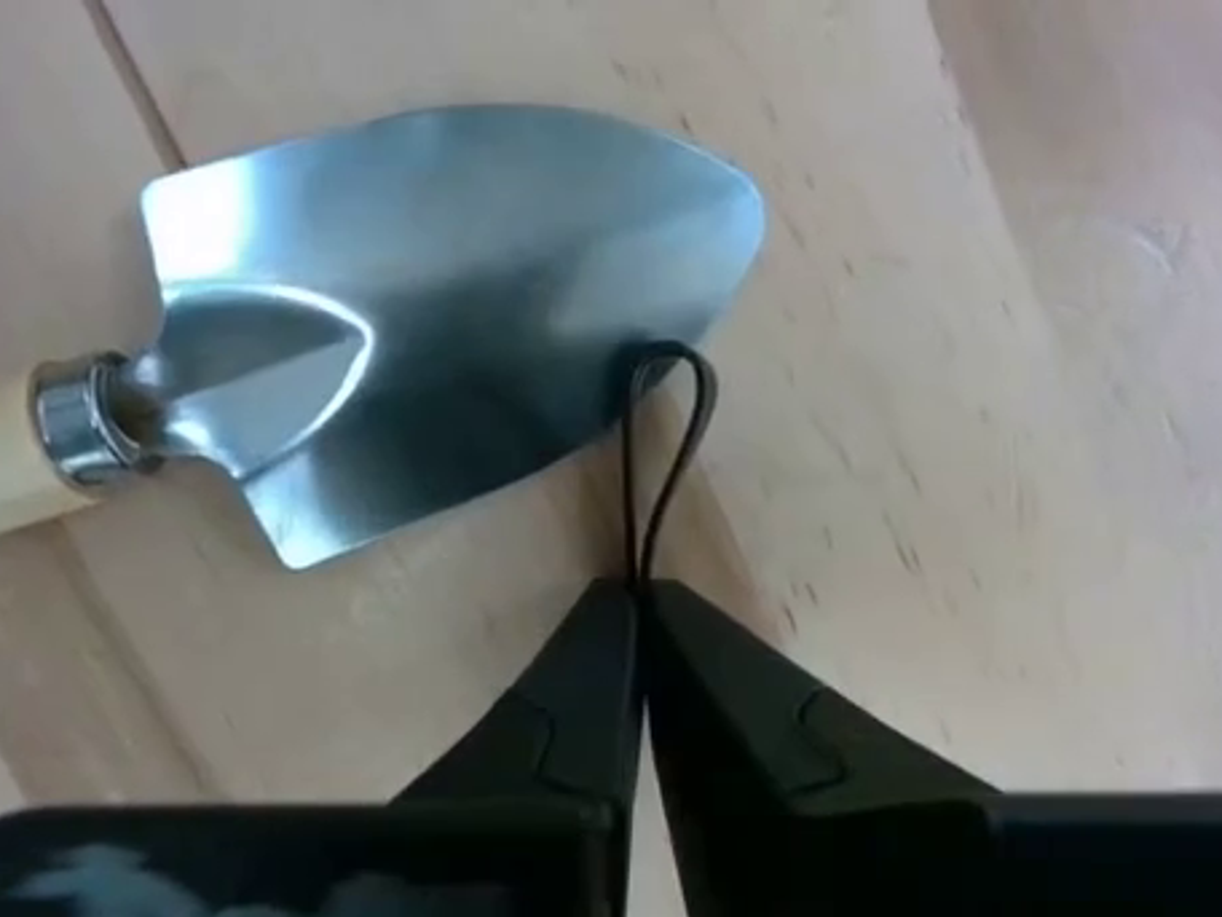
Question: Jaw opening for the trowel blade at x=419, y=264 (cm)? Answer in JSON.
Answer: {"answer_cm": 4.2}

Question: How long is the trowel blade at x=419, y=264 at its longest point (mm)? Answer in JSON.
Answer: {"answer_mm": 71}

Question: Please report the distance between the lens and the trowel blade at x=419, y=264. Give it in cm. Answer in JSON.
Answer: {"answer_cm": 9.6}

